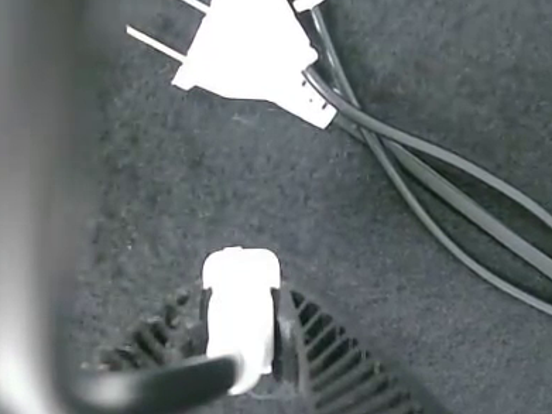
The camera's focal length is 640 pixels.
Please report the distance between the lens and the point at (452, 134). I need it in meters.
0.164 meters
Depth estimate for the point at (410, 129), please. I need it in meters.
0.163 meters
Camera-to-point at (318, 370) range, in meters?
0.102 meters
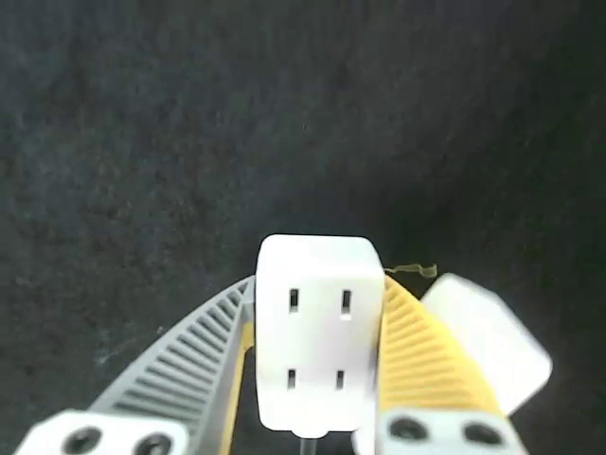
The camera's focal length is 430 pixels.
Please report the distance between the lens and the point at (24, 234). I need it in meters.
0.107 meters
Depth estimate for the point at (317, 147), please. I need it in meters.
0.097 meters
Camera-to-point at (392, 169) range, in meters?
0.099 meters
